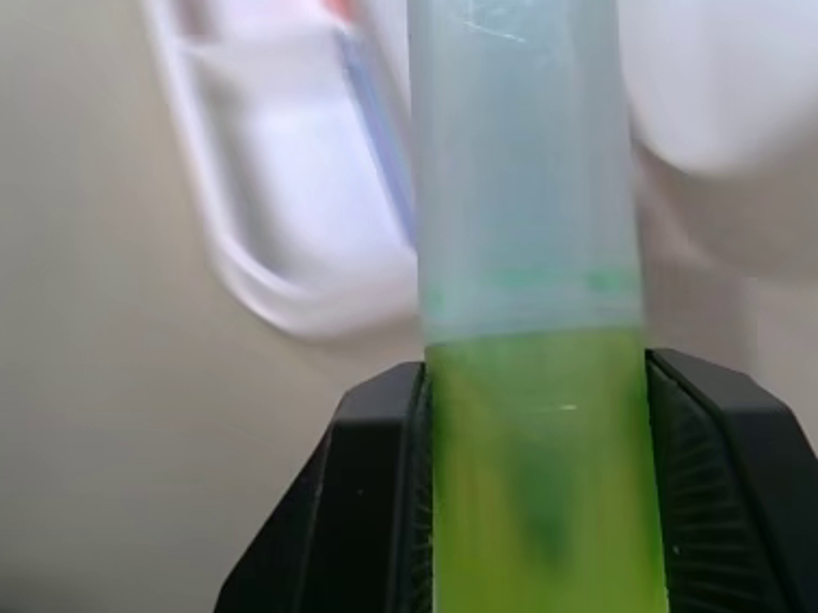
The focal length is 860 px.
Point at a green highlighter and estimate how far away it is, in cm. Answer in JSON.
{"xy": [546, 501], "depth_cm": 8.9}
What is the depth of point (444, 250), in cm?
9.6
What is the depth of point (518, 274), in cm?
9.3
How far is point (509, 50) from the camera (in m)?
0.098
